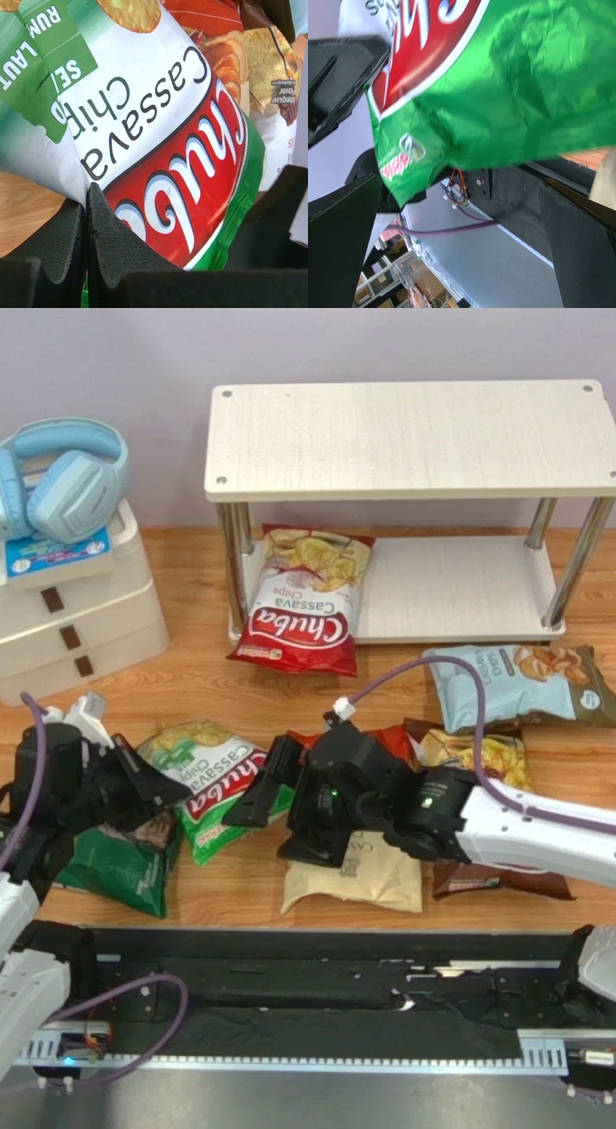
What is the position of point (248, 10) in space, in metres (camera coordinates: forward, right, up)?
(0.398, 0.092, 0.143)

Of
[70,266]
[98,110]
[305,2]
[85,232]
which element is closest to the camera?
[70,266]

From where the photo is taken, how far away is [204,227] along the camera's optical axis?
0.177m

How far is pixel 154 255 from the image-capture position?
81mm

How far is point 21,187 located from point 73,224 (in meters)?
0.194

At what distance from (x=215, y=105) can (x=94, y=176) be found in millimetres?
76

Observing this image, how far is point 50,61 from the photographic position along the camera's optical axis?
12.3 cm

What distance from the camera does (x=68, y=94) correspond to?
127 millimetres

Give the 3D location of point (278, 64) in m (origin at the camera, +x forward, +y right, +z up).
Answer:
(0.420, 0.126, 0.093)

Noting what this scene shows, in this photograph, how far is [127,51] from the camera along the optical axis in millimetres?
145

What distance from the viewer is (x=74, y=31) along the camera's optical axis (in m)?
0.129

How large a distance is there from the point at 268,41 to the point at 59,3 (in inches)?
13.20

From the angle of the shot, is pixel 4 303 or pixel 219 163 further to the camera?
pixel 219 163

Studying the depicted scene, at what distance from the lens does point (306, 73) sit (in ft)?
2.610

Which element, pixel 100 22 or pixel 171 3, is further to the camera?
pixel 171 3

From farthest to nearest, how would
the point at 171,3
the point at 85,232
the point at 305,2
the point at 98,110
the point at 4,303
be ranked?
the point at 305,2
the point at 171,3
the point at 98,110
the point at 85,232
the point at 4,303

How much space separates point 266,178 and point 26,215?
25.6 centimetres

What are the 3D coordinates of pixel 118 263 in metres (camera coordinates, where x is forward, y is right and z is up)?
(0.076, -0.007, -0.022)

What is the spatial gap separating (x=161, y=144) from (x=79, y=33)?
0.056 metres

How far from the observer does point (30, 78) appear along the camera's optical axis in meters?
0.118

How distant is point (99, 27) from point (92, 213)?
6.9cm

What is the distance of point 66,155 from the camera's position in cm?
12.4

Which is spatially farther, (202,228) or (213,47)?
(213,47)
